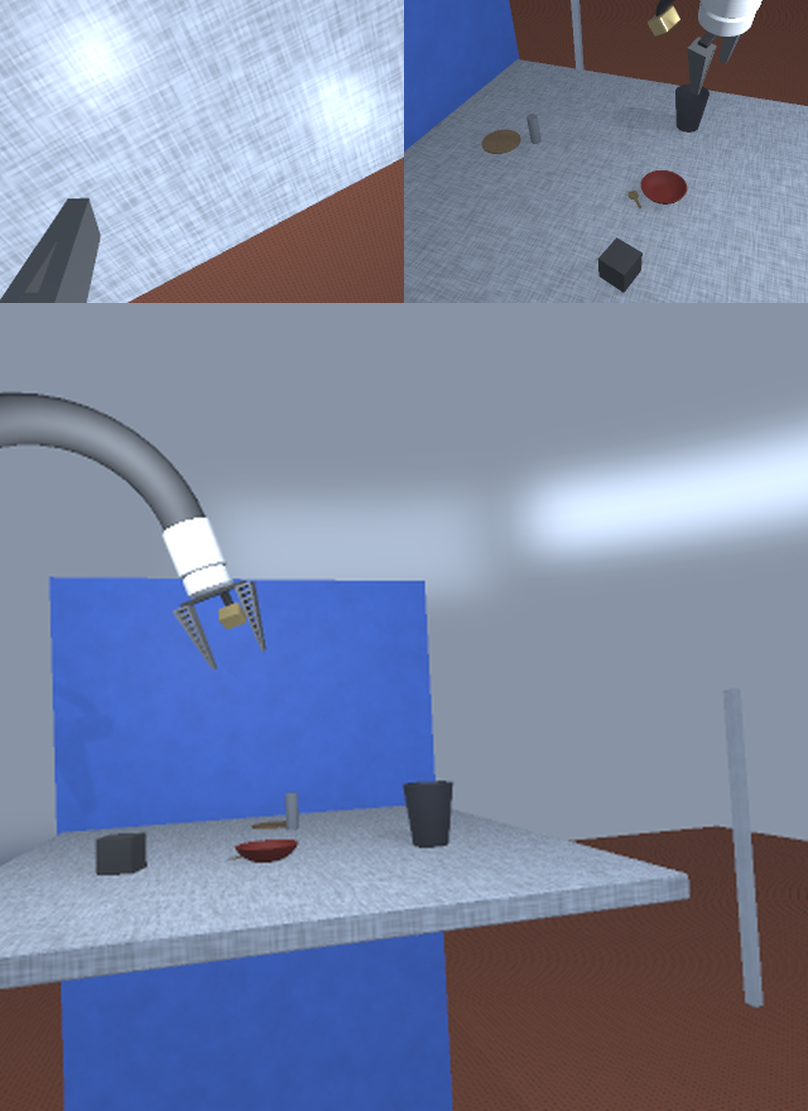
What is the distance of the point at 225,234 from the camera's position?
50.1 cm

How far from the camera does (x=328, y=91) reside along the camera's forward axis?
439 millimetres

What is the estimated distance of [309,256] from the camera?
1.830 meters

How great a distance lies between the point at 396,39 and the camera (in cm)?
42.8

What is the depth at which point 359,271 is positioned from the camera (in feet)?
6.437

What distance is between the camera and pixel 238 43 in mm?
391
